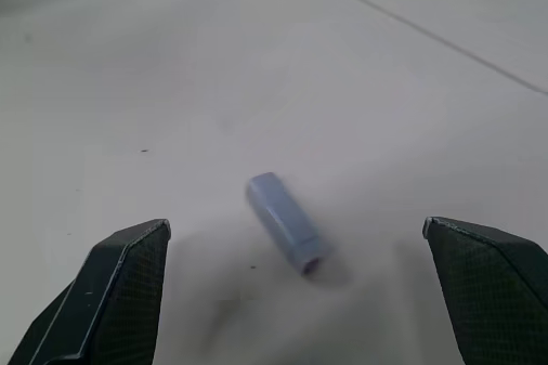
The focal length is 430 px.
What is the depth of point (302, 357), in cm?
10.3
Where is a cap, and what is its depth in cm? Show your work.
Location: (286, 225)
Opposite edges: (269, 235), (302, 209)
Apparent span = sqrt((302 - 269)**2 + (235 - 209)**2) = 42 px
Actual span ~ 1.2 cm
Depth = focal length * actual span / apparent span = 430 * 1.2 / 42 = 12.3 cm
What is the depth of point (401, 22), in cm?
20.5
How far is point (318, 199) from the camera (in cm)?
13.6
